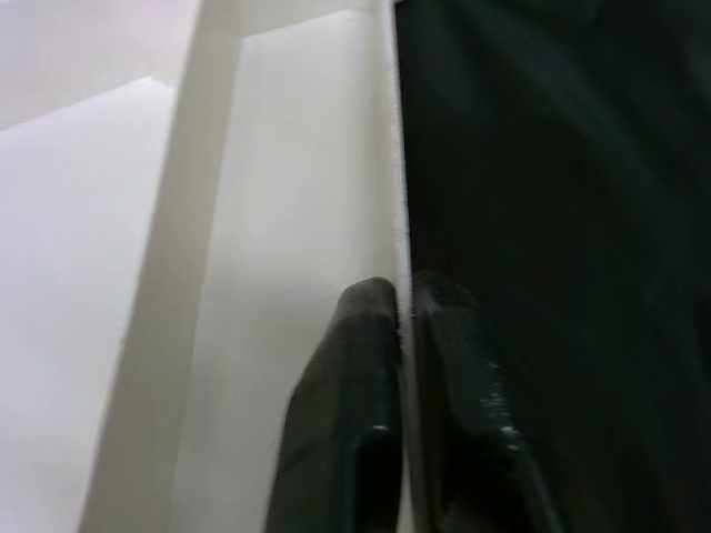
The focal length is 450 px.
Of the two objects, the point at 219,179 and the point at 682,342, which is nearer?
the point at 682,342

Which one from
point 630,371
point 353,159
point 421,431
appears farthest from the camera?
point 353,159

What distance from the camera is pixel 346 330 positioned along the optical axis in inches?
2.68

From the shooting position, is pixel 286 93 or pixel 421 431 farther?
pixel 286 93

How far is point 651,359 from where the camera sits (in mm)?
126

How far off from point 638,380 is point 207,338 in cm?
12.4

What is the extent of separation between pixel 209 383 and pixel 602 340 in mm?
113

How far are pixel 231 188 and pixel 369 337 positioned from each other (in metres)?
0.12

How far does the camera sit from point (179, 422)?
0.12 meters

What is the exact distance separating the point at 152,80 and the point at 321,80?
79 millimetres

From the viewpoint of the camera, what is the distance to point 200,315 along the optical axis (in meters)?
0.14

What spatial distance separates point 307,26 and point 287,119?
0.169ft

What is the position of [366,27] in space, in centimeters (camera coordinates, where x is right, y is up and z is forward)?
(0.4, 10.5, 20.1)

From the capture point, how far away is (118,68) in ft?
0.68

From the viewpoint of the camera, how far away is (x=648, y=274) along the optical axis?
0.14 meters

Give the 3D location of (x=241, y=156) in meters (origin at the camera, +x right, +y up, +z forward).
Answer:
(-0.045, 0.042, 0.180)

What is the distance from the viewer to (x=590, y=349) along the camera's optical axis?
0.420 feet

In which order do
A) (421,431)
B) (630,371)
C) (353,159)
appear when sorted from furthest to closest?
(353,159) > (630,371) > (421,431)

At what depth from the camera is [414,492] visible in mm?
72

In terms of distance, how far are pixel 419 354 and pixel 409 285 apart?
2.1 centimetres

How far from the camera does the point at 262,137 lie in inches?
7.24

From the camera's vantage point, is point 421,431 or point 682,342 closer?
point 421,431

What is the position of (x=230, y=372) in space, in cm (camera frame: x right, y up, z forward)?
(-3.7, -3.2, 13.3)
